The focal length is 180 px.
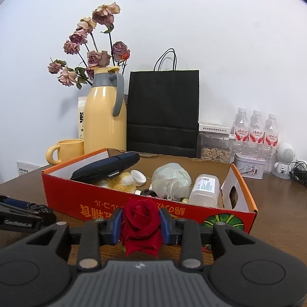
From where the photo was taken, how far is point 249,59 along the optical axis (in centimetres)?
55.3

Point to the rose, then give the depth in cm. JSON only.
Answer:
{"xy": [141, 222], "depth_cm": 12.3}

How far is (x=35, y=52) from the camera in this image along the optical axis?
32.17 inches

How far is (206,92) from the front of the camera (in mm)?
636

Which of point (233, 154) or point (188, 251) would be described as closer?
point (188, 251)

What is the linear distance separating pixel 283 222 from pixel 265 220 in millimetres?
44

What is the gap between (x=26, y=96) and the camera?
2.952 ft

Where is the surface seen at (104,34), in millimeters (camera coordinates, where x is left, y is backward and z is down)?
(221, -689, -585)

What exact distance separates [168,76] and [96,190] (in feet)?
1.580

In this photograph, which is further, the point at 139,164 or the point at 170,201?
the point at 139,164

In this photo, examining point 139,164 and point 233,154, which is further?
point 233,154

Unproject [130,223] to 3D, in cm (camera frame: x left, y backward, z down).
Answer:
(1.7, -12.2, 5.1)

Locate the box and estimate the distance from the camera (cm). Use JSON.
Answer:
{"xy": [247, 201], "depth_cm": 21.1}

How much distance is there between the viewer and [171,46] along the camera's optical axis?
63.1 centimetres

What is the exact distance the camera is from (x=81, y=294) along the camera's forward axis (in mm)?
35

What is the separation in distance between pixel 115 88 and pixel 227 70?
17.05 inches

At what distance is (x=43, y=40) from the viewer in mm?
784

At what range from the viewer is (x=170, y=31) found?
61.4cm

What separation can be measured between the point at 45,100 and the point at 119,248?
986mm
